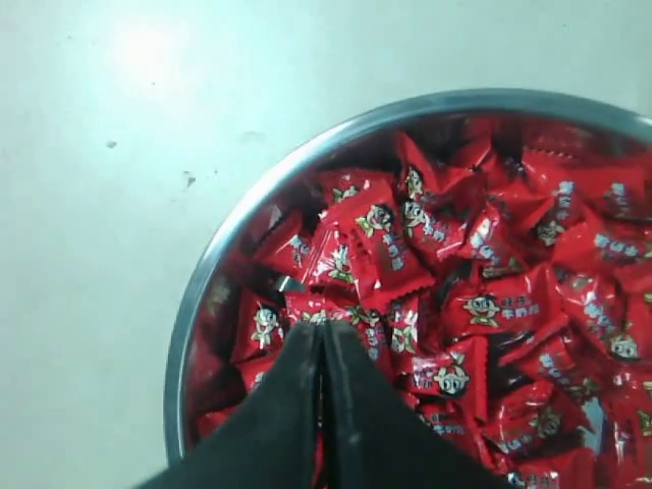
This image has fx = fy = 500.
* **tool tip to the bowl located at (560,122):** 4.5 inches
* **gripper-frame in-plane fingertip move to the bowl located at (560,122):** right 3.1 inches, then up 1.7 inches
